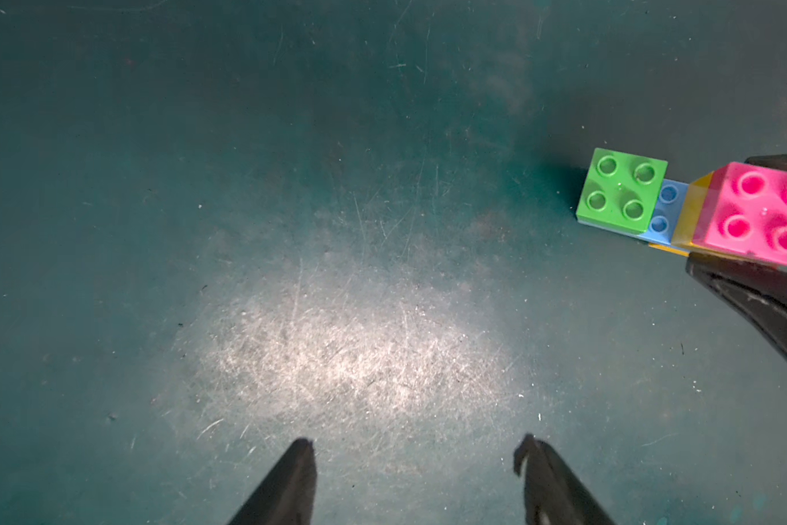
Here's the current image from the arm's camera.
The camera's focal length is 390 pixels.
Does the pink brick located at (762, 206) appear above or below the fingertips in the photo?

above

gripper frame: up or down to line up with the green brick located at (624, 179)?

up

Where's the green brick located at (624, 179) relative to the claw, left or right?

right

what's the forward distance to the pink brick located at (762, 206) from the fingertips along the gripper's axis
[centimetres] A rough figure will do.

7

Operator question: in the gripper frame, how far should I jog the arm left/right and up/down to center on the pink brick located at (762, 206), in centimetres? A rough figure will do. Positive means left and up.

[-13, 4]

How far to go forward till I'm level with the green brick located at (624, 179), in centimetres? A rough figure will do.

11

